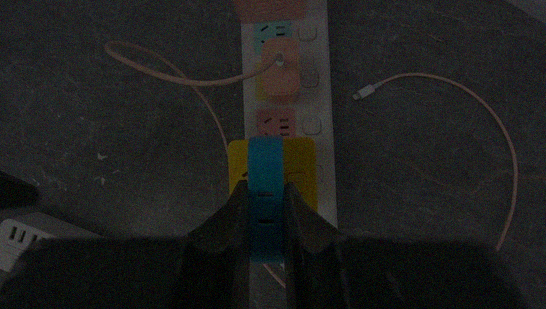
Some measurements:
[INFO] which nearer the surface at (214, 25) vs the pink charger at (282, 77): the pink charger at (282, 77)
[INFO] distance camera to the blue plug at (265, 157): 12.2 cm
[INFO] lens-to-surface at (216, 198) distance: 27.9 cm
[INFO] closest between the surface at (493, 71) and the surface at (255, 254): the surface at (255, 254)
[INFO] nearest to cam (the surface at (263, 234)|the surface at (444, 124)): the surface at (263, 234)
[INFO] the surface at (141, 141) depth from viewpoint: 28.6 cm
